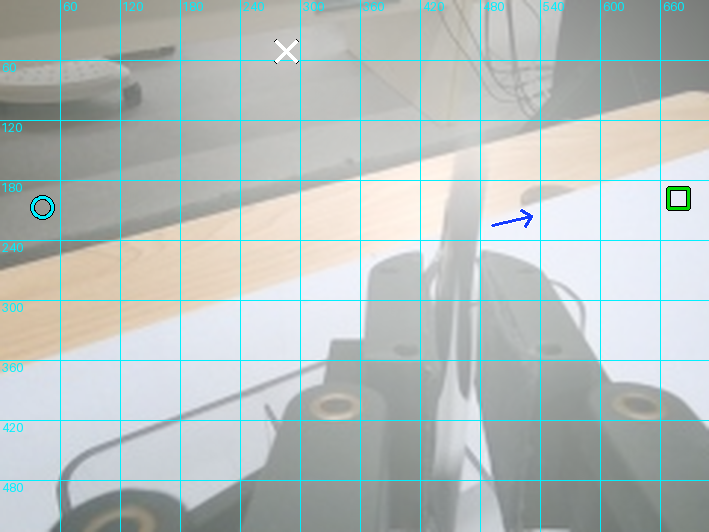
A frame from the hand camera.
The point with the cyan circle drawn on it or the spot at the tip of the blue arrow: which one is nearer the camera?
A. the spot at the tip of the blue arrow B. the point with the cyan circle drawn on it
A
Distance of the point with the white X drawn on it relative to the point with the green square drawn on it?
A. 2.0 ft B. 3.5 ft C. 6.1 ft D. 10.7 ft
C
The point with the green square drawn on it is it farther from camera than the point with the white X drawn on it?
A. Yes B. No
B
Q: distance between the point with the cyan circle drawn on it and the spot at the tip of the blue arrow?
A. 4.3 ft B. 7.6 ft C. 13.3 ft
A
